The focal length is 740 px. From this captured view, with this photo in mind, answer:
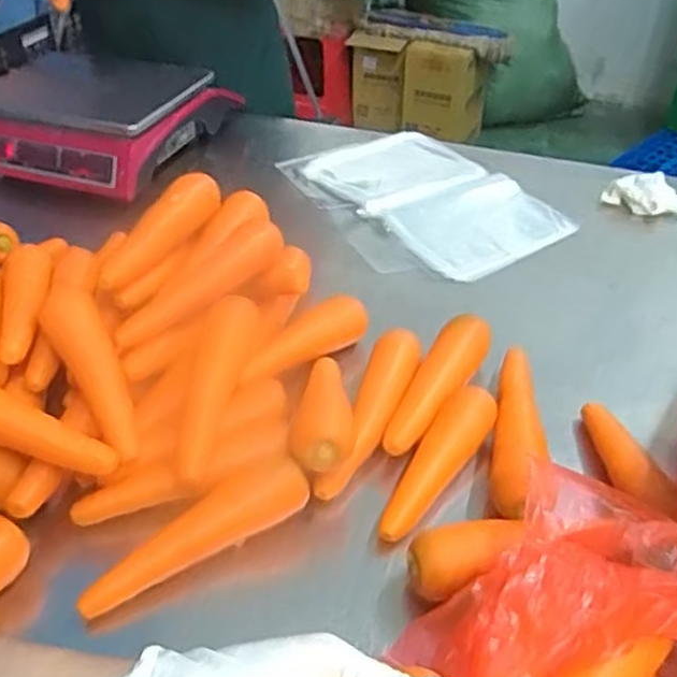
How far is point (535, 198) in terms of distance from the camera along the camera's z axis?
3.197 ft

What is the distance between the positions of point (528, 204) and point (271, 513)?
587 millimetres

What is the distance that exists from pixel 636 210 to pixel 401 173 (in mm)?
307

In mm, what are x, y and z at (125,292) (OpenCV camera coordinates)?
(-192, -41, 662)

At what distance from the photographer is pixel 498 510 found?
56.8 cm

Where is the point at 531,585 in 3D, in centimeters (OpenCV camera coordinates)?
(10.6, 13.5, 41.3)

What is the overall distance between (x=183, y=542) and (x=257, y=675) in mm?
247

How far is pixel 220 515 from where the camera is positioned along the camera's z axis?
1.760 ft

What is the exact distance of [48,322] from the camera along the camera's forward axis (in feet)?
2.05

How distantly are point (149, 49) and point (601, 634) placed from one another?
1.06 metres

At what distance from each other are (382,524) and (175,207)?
0.36 m

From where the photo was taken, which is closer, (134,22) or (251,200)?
(251,200)

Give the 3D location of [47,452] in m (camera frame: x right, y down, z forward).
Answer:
(-0.222, 0.087, 0.560)

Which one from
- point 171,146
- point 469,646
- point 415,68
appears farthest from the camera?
point 415,68

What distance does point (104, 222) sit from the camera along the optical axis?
101.2 centimetres

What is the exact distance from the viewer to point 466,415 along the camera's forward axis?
63.1 cm

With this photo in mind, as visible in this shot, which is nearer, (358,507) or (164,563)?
(164,563)

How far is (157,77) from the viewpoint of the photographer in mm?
1039

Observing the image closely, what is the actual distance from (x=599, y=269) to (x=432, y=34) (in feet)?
6.84

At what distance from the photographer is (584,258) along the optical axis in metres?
0.91

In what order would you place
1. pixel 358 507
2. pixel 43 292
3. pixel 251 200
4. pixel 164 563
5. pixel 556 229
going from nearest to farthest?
pixel 164 563, pixel 358 507, pixel 43 292, pixel 251 200, pixel 556 229

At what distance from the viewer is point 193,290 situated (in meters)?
0.68
